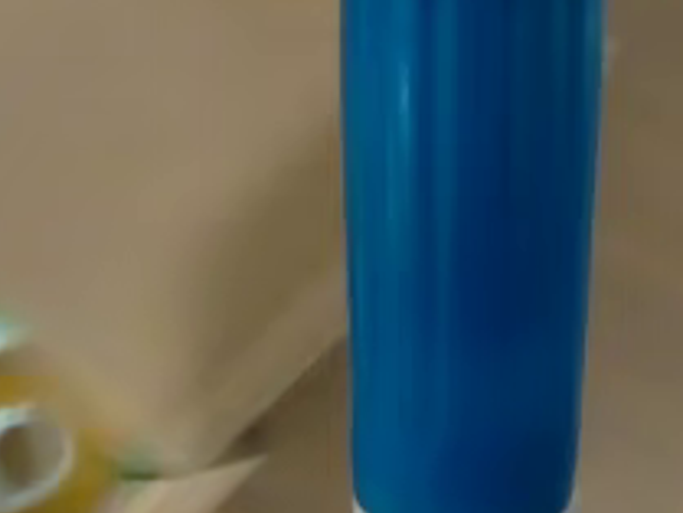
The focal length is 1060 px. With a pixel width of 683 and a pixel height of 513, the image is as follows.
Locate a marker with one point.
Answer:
(475, 292)

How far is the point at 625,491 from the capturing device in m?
0.329

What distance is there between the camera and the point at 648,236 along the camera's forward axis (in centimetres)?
33.8

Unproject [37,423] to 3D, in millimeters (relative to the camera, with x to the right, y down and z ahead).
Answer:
(-99, 56, 361)

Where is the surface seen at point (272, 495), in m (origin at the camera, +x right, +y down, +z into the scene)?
(-0.022, 0.079, 0.347)

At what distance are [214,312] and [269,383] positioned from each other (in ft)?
0.099

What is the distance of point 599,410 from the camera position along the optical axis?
33.3 cm

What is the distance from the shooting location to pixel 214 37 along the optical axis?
0.370m

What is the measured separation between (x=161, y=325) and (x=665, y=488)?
174 mm

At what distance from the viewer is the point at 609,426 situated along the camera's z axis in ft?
1.089

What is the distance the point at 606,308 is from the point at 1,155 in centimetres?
20.8

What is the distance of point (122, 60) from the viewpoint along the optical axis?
374mm

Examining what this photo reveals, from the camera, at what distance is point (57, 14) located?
1.247 ft

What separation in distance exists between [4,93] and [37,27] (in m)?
0.025

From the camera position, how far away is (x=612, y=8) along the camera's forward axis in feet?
1.148
